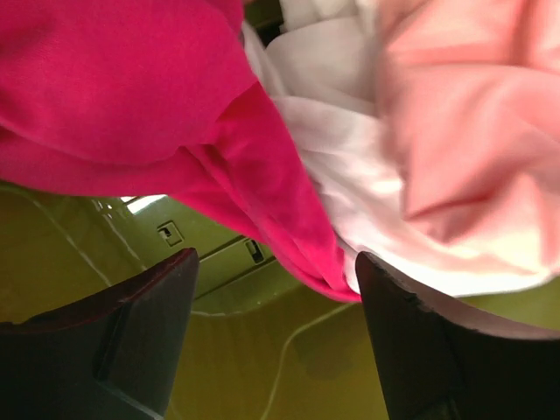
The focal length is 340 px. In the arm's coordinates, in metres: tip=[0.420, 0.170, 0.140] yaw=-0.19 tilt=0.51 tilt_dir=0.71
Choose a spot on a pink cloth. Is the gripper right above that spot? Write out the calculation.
Pink cloth: at (131, 98)
Going straight down, the gripper lands at: (260, 229)
Gap right in the image ≈ -0.048 m
Gap up in the image ≈ 0.069 m
Image right, in the arm's axes = (cos(yaw), sin(yaw)) = (cos(-0.19), sin(-0.19)) = (0.982, -0.189)
Image up, in the arm's axes = (-sin(yaw), cos(yaw)) = (0.189, 0.982)
Move = gap right × image right + gap up × image up = -0.048 × (0.982, -0.189) + 0.069 × (0.189, 0.982) = (-0.034, 0.077) m
Target = tip + move = (0.420, 0.170) + (-0.034, 0.077) = (0.386, 0.247) m
Length of the move = √((-0.034)² + 0.077²) = 0.084 m
Lined up (within 0.02 m)? 0.084 ≥ 0.02, so no
